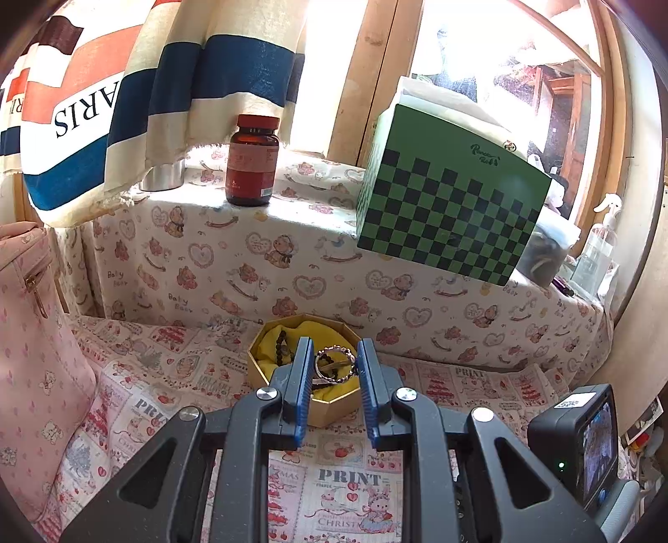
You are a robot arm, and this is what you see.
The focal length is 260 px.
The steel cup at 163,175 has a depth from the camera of 26.8 cm.
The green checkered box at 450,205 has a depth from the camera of 20.0 cm.
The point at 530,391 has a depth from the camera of 28.5 cm.
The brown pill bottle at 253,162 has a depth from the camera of 23.8 cm.
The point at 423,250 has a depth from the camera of 22.6 cm.
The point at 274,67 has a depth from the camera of 18.3 cm.
